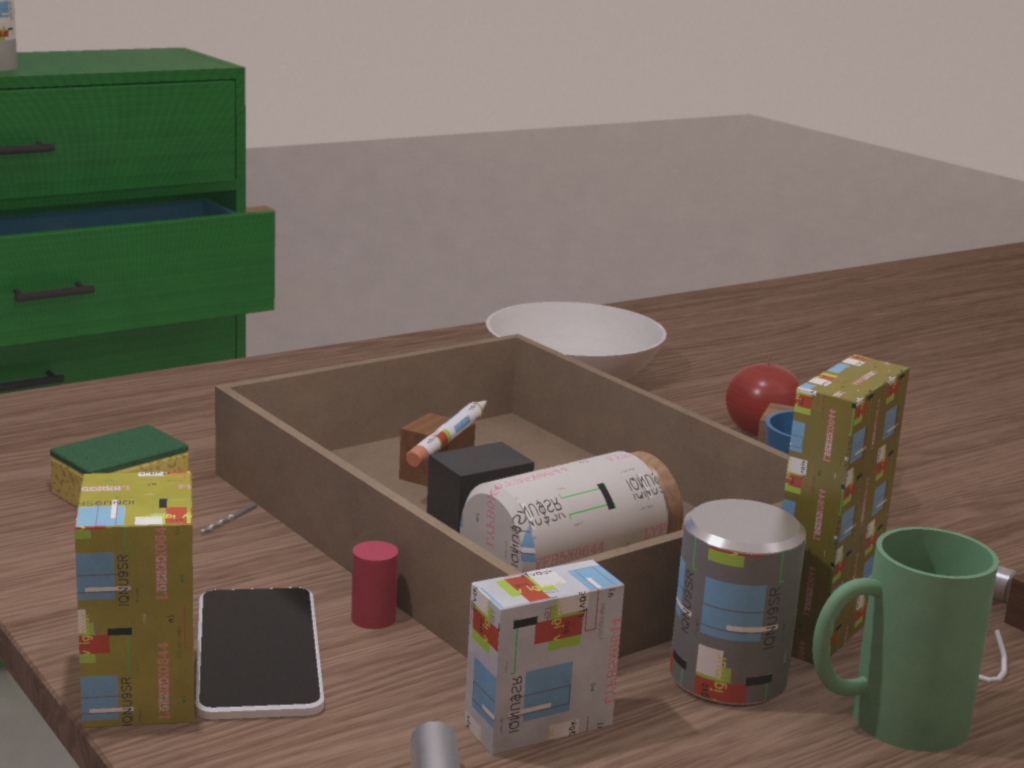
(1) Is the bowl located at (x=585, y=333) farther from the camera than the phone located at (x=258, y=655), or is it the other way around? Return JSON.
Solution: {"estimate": "bowl"}
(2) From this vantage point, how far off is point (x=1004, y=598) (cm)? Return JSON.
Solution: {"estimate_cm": 110.9}
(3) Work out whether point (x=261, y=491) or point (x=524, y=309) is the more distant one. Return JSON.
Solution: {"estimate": "point (x=524, y=309)"}
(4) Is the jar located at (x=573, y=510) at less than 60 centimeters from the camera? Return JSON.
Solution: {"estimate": false}
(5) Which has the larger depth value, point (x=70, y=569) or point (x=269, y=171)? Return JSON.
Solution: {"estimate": "point (x=269, y=171)"}
